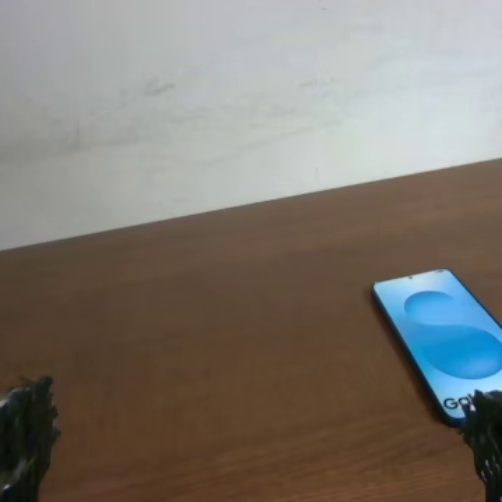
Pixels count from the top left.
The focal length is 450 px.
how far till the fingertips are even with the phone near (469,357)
The phone near (469,357): 0.184m.

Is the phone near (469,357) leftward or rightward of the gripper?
right

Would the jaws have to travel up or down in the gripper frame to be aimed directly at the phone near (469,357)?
Go down.

